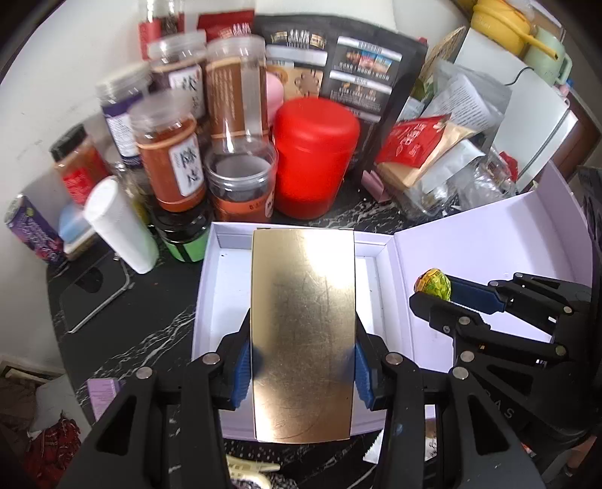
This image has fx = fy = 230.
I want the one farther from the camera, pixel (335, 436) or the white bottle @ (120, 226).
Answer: white bottle @ (120, 226)
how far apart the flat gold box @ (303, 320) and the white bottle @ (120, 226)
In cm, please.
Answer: 21.2
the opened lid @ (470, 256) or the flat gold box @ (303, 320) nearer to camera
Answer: flat gold box
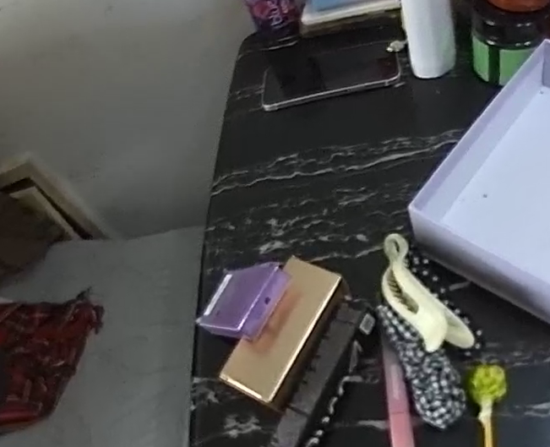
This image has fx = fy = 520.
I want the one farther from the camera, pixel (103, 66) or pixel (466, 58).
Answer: pixel (103, 66)
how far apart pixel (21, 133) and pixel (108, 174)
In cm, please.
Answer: 17.9
